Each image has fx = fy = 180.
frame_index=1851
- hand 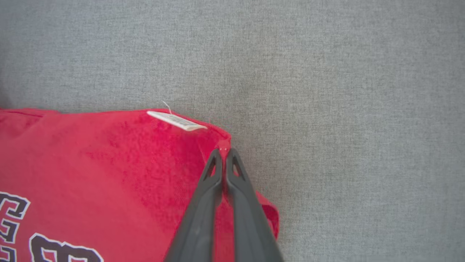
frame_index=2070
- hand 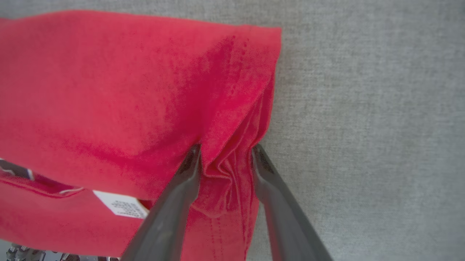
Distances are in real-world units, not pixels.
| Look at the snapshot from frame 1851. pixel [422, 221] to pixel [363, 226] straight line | 5.0 cm |
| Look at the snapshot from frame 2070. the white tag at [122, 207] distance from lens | 9.8 cm |
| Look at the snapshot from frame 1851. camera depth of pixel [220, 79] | 14.3 cm |
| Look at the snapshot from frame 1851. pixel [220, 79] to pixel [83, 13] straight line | 14.5 cm |
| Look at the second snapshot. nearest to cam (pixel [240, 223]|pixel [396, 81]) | pixel [396, 81] |
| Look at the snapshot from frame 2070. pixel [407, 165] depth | 8.6 cm |
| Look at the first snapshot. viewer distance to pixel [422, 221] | 13.4 cm |
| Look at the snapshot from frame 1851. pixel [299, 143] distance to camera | 13.8 cm |
